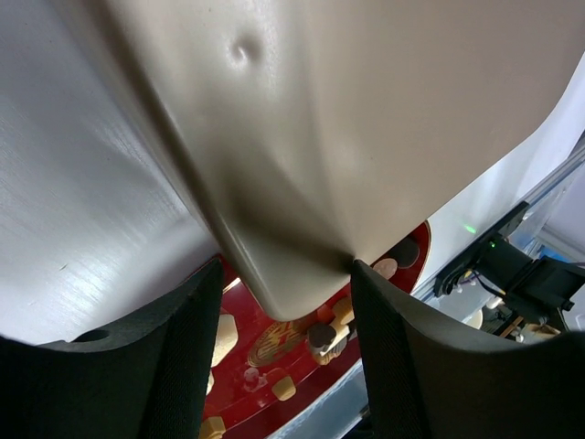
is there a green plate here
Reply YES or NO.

NO

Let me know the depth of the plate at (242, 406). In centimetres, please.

34.7

